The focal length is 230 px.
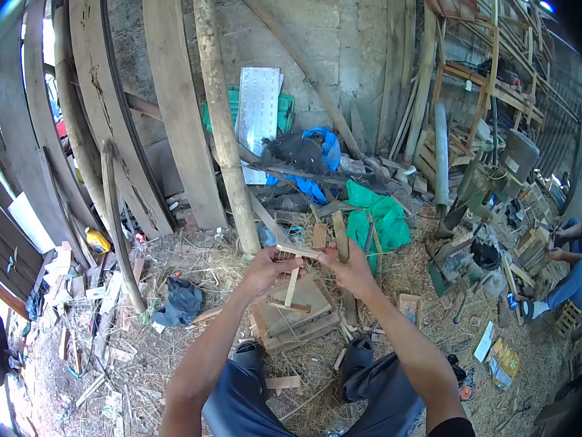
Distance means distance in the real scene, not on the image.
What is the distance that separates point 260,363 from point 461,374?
82.4cm

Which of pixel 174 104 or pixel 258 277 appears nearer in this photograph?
pixel 258 277

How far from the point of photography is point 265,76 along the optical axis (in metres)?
1.06

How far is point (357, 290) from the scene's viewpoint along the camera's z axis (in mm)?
370

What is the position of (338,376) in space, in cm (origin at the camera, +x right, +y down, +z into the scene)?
(18.6, 58.3, 66.9)

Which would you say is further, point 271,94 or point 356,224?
point 271,94

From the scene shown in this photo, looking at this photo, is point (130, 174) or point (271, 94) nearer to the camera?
point (130, 174)

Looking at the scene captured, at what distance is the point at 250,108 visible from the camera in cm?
110.8

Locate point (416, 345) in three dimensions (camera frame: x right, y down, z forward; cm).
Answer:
(19.8, 19.4, 26.7)

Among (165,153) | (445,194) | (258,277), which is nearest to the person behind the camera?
(258,277)

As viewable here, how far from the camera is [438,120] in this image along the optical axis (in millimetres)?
1126

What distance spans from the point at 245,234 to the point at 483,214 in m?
0.98

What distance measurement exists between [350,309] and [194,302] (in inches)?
26.96

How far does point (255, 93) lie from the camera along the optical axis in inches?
42.48

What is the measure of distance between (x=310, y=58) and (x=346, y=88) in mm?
315

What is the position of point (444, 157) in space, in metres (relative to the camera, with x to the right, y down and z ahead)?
(0.904, -0.360, 1.055)

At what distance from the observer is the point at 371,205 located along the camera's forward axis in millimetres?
982

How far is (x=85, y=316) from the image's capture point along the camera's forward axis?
73.8 cm

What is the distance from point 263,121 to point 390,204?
30.79 inches

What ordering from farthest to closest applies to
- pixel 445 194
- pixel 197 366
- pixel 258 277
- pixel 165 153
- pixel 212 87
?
pixel 165 153 → pixel 445 194 → pixel 212 87 → pixel 258 277 → pixel 197 366

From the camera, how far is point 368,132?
1441mm

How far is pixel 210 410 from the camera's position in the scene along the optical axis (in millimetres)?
283

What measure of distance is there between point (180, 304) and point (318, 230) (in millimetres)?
677
